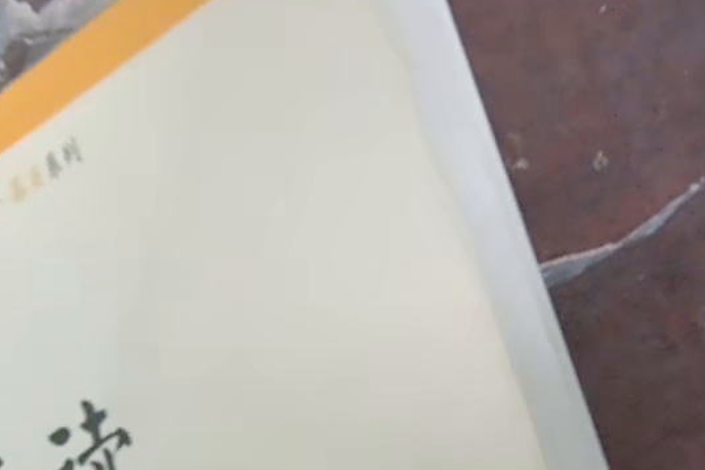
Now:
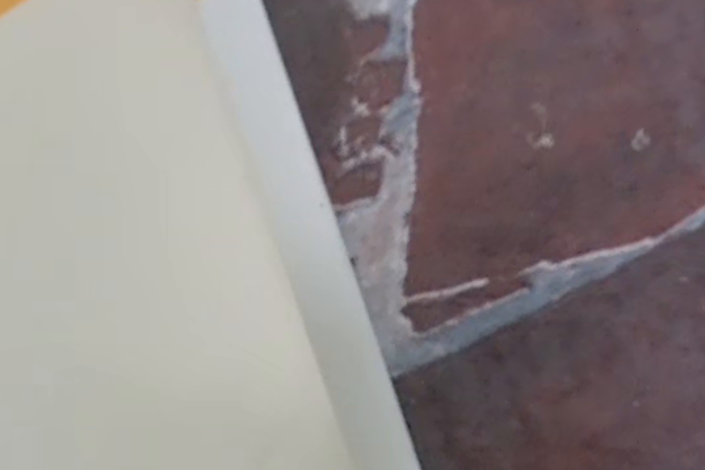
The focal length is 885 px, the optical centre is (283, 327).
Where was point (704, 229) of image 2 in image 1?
[656, 234]
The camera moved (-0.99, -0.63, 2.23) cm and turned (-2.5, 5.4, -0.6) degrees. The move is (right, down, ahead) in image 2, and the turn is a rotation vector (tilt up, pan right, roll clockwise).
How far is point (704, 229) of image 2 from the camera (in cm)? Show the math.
Same point in image 1: (656, 234)
Lens distortion: small
Corrected for the turn = (656, 234) rotated by (2.5, -5.4, 0.6) degrees = (564, 202)
Disparity in x = 564 − 704 = -140 px
Pixels from centre = 564 − 283 = 281 px
Depth = (focal length × move right − pixels from centre × move ahead) ÷ disparity = (885 × (-0.99) − 281 × 2.23) ÷ (-140) = (-876.15 − 626.63) ÷ (-140) = -1502.78 ÷ (-140) = 10.7 cm
